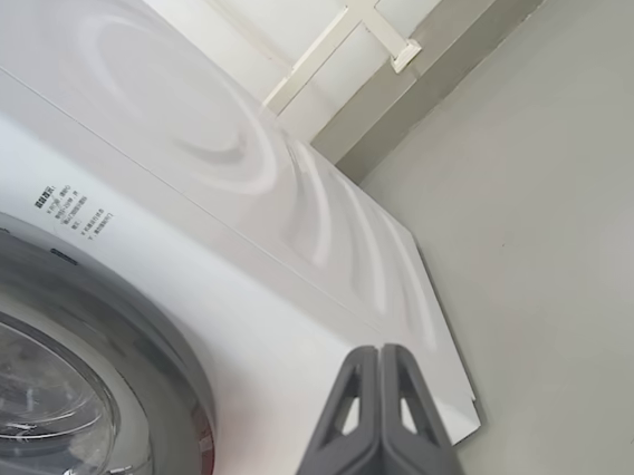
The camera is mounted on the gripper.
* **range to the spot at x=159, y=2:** 1305 mm
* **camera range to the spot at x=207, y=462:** 524 mm
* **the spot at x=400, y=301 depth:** 686 mm
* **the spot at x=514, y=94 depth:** 1029 mm
